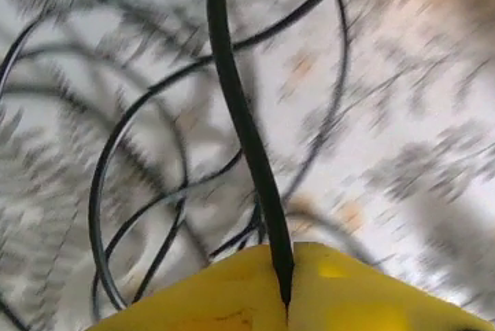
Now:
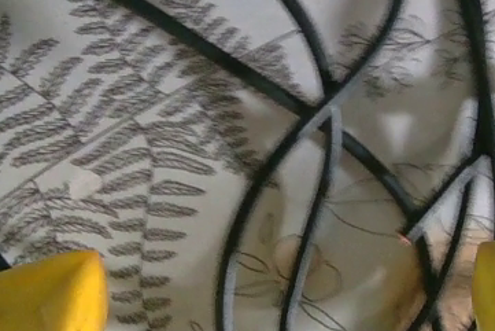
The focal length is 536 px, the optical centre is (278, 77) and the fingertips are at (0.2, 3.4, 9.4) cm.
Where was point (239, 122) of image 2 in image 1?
[129, 199]
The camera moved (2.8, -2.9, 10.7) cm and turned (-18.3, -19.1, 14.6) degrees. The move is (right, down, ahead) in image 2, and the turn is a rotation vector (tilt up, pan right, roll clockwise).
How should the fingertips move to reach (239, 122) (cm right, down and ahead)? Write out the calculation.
In image 1: (129, 199)
Lens distortion: small
Without the rotation = (129, 199) rotated by (18.3, 19.1, -14.6) degrees = (324, 34)
Shift in y = 34 − 122 = -88 px
Pixels from centre = 34 − 77 = -43 px
Depth = (focal length × move down − pixels from centre × move ahead) / shift = (536 × (-2.9) − (-43) × 10.7) / (-88) = (-1554.4 − (-460.1)) / (-88) = -1094.3 / (-88) = 12.4 cm
Right of the camera = (x − centre x) × depth / focal length = (239 − 278) × 12.4 / 536 = -0.9 cm
Down from the camera = (y − centre y) × depth / focal length = (122 − 77) × 12.4 / 536 = 1.0 cm
From the fingertips = (right, down, depth) − fingertips = (-0.9, 1.0, 12.4) − (0.2, 3.4, 9.4) = (-1.1, -2.4, 3.0) cm
Between the fingers? no
